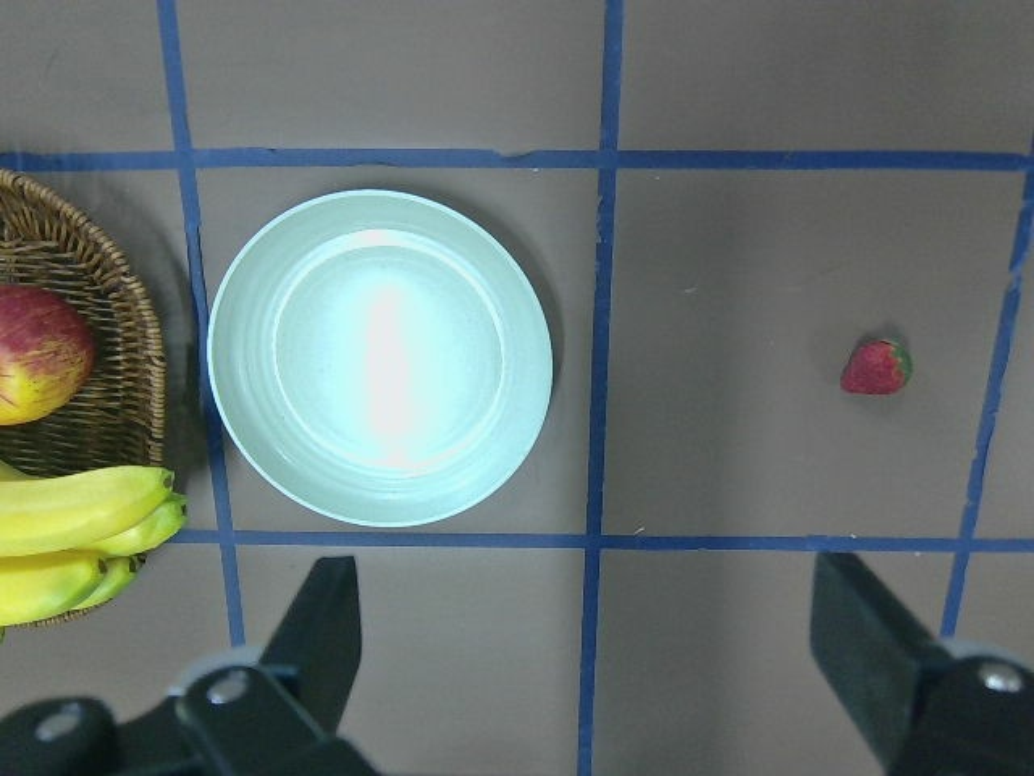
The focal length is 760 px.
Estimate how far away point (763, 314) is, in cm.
44.7
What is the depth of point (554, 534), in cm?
48.9
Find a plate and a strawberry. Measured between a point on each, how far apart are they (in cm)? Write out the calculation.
Plate: pixel (382, 354), depth ~ 44.9 cm
Strawberry: pixel (878, 367), depth ~ 42.9 cm
Offset in the image plane ~ 28.6 cm
Depth offset = 44.9 - 42.9 = 2.0 cm
Total distance = sqrt(offset in the image plane**2 + depth offset**2) = sqrt(28.6**2 + 2.0**2) = 28.7 cm
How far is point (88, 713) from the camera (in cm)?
9.5
